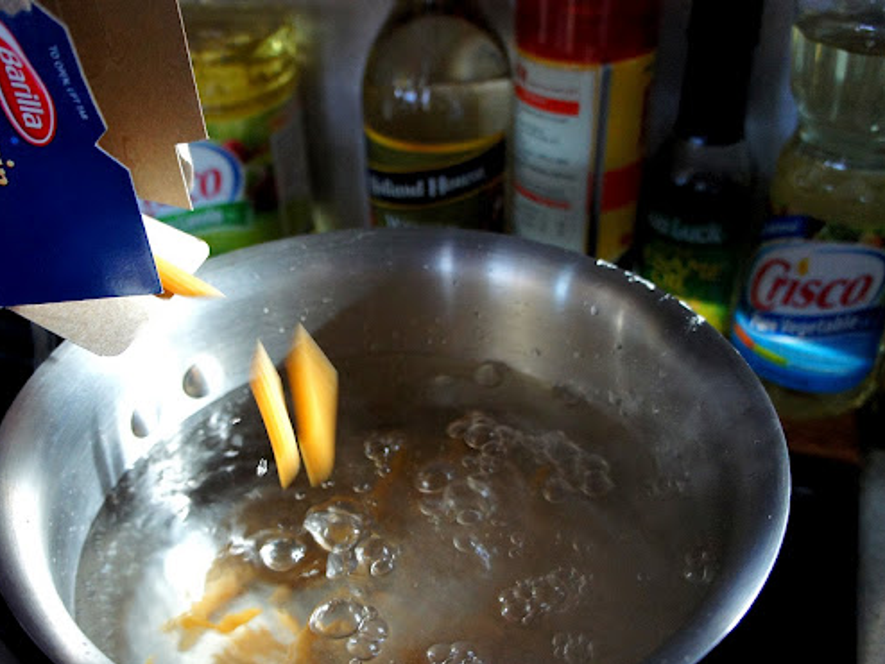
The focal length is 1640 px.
(1) the depth at the cardboard box flap @ (x=117, y=310)?
Solution: 487 millimetres
(2) the depth at the surface at (x=421, y=423)?
Solution: 620 millimetres
(3) the depth at the surface at (x=792, y=638)?
Solution: 563 millimetres
